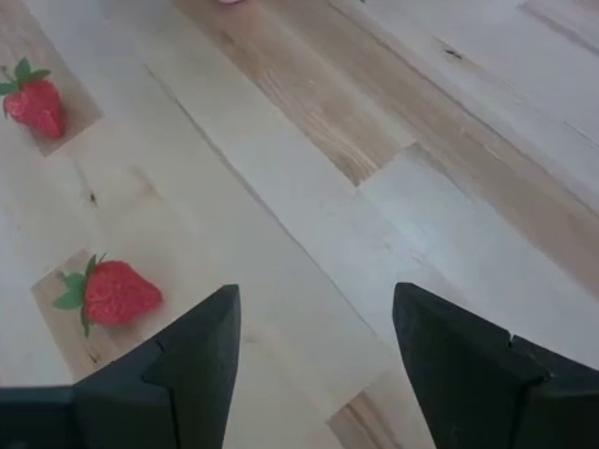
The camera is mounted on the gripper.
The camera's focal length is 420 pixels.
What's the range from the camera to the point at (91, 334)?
21 cm or so.
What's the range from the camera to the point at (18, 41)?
30 cm or so.
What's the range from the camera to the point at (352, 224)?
22 cm or so.
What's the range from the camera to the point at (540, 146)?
23 cm or so.
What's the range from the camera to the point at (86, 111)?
27 cm or so.
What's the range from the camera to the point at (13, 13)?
31 cm or so.
